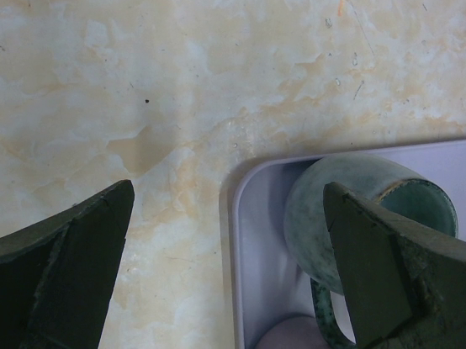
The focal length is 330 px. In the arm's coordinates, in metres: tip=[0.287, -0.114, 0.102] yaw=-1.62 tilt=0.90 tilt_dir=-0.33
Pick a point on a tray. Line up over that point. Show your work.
Tray: at (273, 293)
Where the gripper would land: (189, 172)
Gap right in the image ≈ 0.068 m
Gap up in the image ≈ -0.101 m
Image right, in the arm's axes = (cos(yaw), sin(yaw)) = (cos(-1.62), sin(-1.62)) = (-0.049, -0.999)
Image up, in the arm's axes = (-sin(yaw), cos(yaw)) = (0.999, -0.049)
Move = gap right × image right + gap up × image up = 0.068 × (-0.049, -0.999) + (-0.101) × (0.999, -0.049) = (-0.104, -0.063) m
Target = tip + move = (0.287, -0.114) + (-0.104, -0.063) = (0.183, -0.177) m
Distance to move = √((-0.104)² + (-0.063)²) = 0.122 m
Already lined up (within 0.02 m)? 0.122 ≥ 0.02, so no
